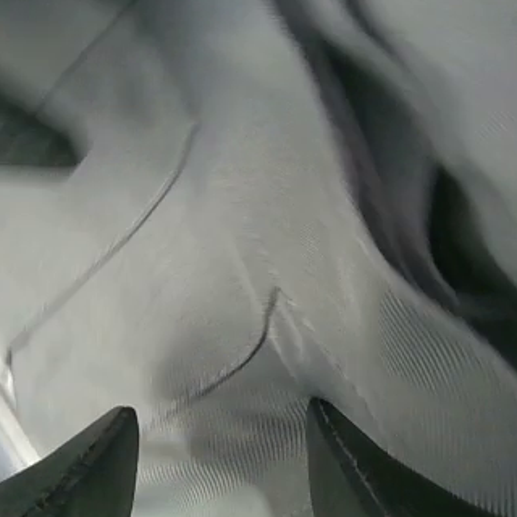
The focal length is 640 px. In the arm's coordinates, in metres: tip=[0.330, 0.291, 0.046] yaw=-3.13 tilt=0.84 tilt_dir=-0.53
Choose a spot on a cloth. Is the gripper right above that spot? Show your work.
Cloth: pixel (218, 461)
Going straight down, the gripper lands at: (243, 406)
Error right in the image ~ -0.007 m
Error up in the image ~ -0.019 m
Image right, in the arm's axes = (cos(yaw), sin(yaw)) = (cos(-3.13), sin(-3.13)) = (-1.000, -0.012)
Image up, in the arm's axes = (-sin(yaw), cos(yaw)) = (0.012, -1.000)
Move = error right * image right + error up * image up = -0.007 * (-1.000, -0.012) + (-0.019) * (0.012, -1.000) = (0.007, 0.019) m
New position = tip + move = (0.330, 0.291) + (0.007, 0.019) = (0.337, 0.310) m
Length of the move = sqrt(0.007**2 + 0.019**2) = 0.02025 m
Lined up (within 0.02 m)? 0.02025 >= 0.02, so no
